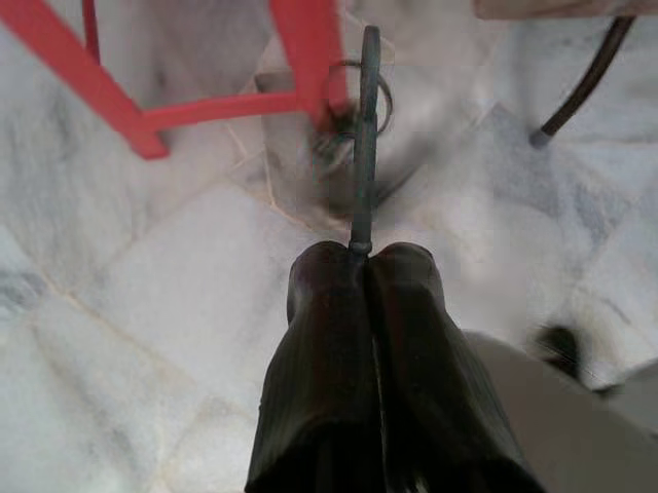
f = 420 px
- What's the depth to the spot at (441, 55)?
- 642 mm.
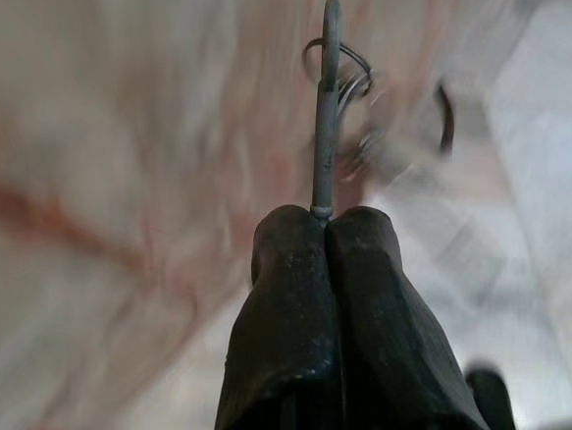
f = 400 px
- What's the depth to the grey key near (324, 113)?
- 95 mm.
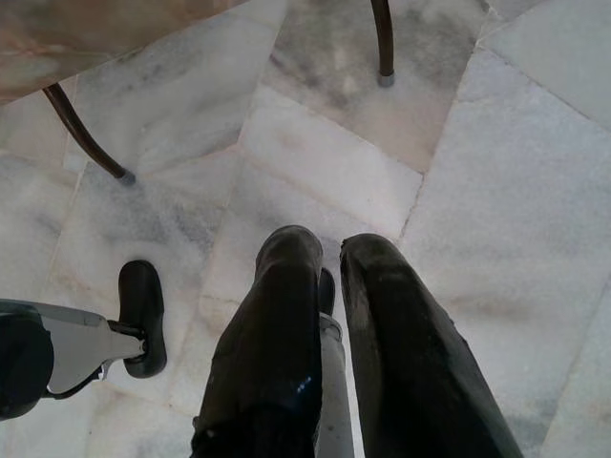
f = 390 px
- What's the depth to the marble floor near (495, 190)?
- 621 mm.
